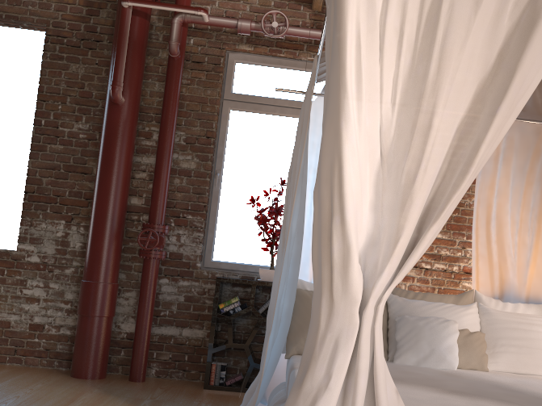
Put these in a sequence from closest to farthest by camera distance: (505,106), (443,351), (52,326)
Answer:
(505,106) < (443,351) < (52,326)

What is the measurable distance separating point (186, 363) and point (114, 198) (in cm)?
140

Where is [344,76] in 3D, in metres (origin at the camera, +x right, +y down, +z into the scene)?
(0.23, -0.40, 2.24)

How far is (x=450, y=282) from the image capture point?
571cm

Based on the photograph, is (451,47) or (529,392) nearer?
(451,47)

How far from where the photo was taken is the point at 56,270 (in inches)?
227

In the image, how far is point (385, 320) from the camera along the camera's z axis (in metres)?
4.21

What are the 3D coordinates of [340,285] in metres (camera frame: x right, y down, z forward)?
(0.22, 0.26, 2.23)

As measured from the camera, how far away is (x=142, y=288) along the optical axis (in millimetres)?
5500

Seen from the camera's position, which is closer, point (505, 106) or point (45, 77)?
point (505, 106)

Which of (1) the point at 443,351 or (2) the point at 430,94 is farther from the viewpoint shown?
(1) the point at 443,351

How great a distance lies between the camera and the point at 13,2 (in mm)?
5941

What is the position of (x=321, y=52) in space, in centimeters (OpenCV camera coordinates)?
(26, -77, 370)

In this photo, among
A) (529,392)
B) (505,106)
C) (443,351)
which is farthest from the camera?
(443,351)

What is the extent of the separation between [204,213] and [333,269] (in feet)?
11.9

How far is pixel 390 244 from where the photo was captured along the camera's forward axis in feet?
7.35

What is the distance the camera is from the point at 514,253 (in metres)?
4.43

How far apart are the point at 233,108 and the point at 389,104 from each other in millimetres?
3694

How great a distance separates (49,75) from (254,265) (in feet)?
7.26

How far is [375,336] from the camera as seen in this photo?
7.28ft

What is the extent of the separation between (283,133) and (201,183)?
0.78 m

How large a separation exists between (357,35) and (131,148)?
3572 millimetres

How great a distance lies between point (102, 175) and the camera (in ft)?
18.1
